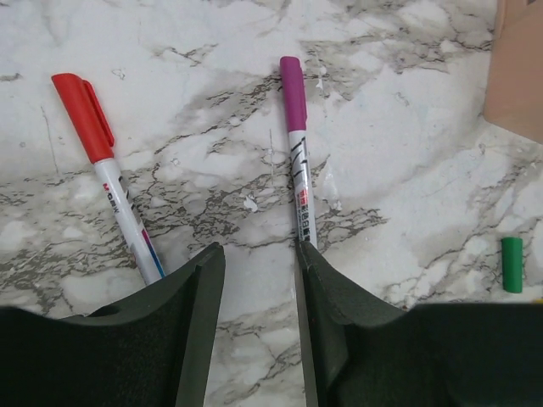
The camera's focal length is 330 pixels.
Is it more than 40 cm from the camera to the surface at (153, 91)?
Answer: no
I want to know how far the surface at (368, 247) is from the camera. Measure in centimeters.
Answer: 21.1 cm
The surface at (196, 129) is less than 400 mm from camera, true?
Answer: yes
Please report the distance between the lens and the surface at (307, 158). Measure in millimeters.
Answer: 189 mm
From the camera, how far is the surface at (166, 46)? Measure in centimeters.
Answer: 17.3 cm
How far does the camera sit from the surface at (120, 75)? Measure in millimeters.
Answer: 165 mm
